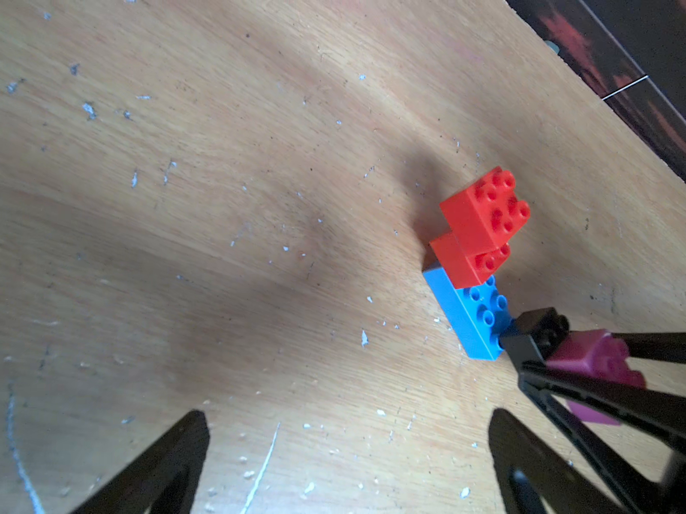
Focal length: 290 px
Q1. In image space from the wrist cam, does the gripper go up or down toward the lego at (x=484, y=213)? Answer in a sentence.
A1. To be aimed dead at the lego at (x=484, y=213), I should move in my camera view up.

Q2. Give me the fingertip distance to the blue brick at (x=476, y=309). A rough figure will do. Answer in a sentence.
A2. The blue brick at (x=476, y=309) sits 12 cm from the gripper's fingertips.

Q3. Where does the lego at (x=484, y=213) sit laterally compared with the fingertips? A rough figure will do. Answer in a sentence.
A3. Measured sideways from the fingers, the position of the lego at (x=484, y=213) is 7 cm right.

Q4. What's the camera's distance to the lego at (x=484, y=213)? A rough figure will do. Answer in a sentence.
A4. The camera is separated from the lego at (x=484, y=213) by 14 cm.

